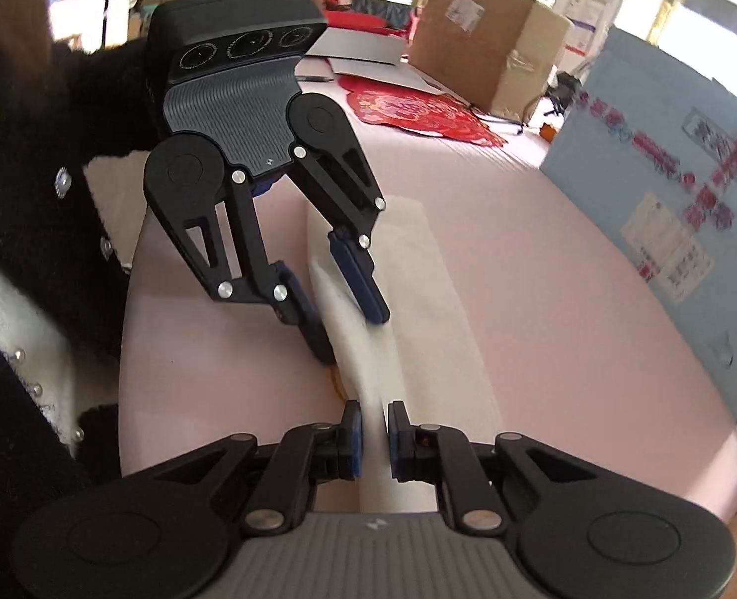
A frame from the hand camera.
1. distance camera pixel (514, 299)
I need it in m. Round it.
0.31 m
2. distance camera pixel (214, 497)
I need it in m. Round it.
0.06 m
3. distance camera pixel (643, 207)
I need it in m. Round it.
0.37 m
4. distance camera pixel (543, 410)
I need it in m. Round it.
0.24 m
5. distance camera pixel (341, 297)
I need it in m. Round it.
0.23 m
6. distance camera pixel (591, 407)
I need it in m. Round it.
0.24 m
